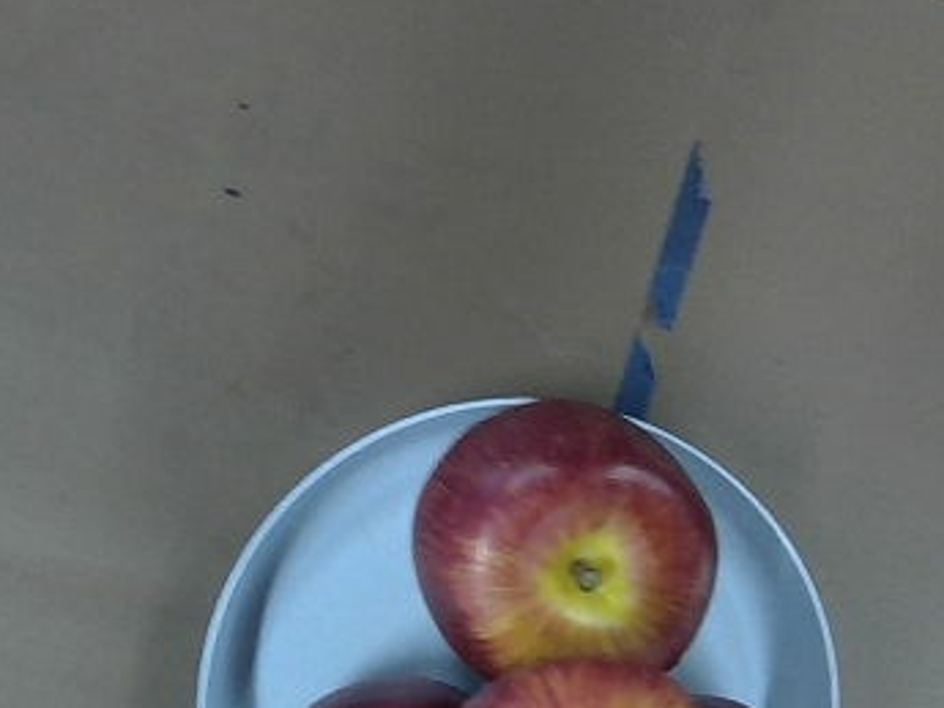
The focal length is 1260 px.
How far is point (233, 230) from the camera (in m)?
0.361
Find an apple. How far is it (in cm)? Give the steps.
Pixel: (562, 528)
Edge pixels: (413, 544), (714, 526)
Apparent span = √((714 - 413)² + (544 - 526)²) = 302 px
Physical span ≈ 7.4 cm
Depth = focal length × physical span / apparent span = 1260 × 7.4 / 302 = 30.9 cm
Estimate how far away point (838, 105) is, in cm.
36.2
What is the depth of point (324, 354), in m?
0.366
